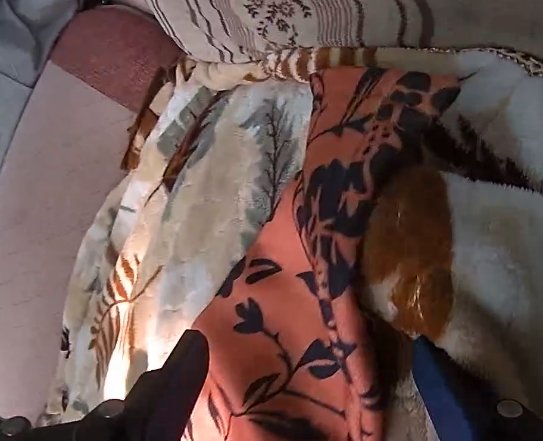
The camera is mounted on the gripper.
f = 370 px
closer to camera: the point at (496, 319) or the point at (530, 35)?
The point at (496, 319), it seems.
Is the point at (476, 100) at a shallower depth than the point at (161, 427)? Return a boolean.
false
i need the depth for the point at (134, 371)
[m]
It's about 0.284 m away.
Depth to the point at (247, 43), please. [m]
I'd say 0.239 m.
How much distance lies between the point at (247, 43) and the point at (161, 427), point to point, in m?
Straight line: 0.240 m.
